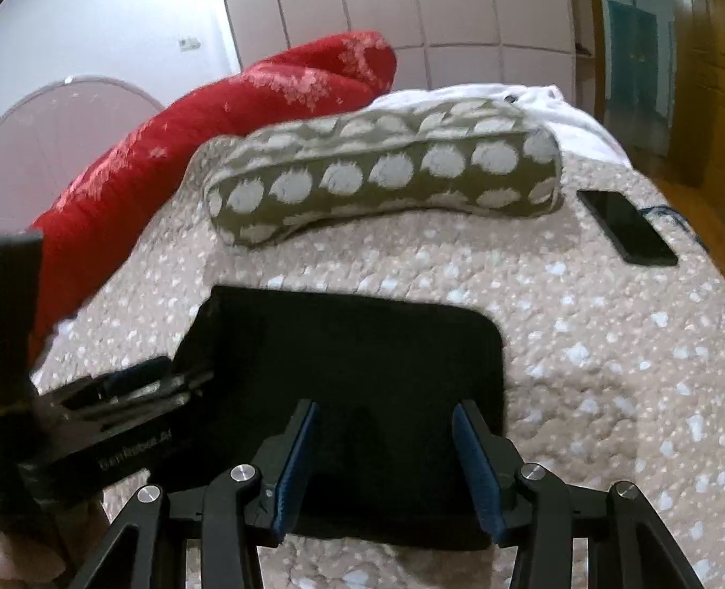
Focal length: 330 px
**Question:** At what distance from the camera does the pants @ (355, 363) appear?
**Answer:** That's 16.7 centimeters.

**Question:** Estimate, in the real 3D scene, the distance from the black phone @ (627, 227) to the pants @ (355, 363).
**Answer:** That's roughly 33.3 centimeters.

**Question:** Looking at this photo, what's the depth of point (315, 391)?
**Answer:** The camera is 15.9 centimeters from point (315, 391).

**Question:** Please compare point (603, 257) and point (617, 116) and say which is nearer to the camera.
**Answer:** Point (603, 257), I think.

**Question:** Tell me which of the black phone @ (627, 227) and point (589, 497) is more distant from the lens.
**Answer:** Farther: the black phone @ (627, 227)

